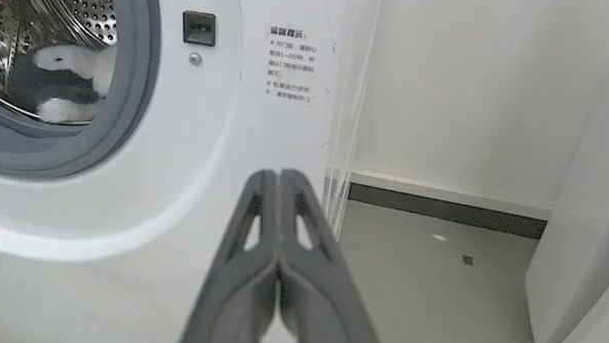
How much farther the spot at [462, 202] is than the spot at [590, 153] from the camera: 30.7cm.
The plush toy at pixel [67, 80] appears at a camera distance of 55.3cm.
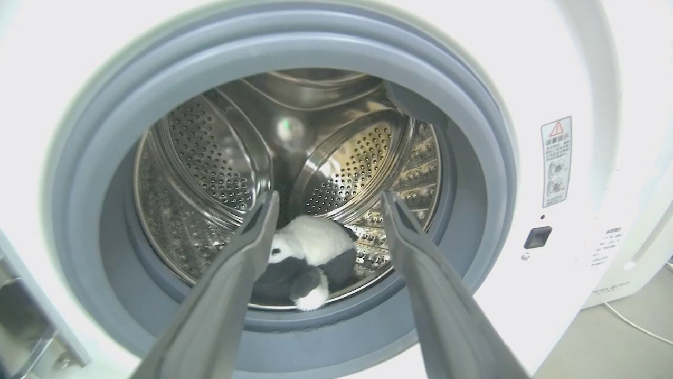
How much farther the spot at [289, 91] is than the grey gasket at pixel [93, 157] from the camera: 33.2cm.
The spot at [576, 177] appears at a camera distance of 21.0cm.
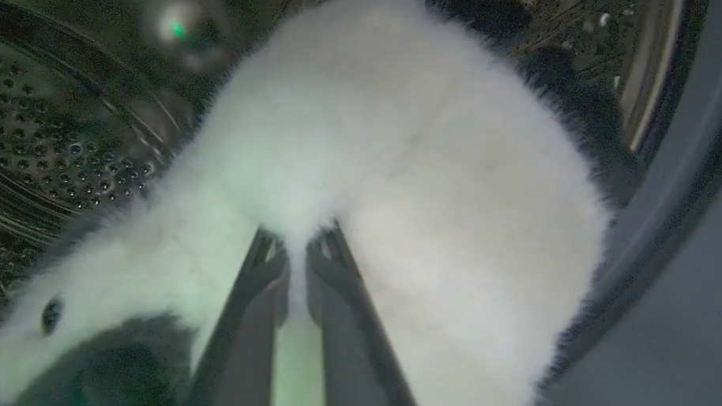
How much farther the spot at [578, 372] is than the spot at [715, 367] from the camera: 3.6cm.
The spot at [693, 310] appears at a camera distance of 15.2cm.
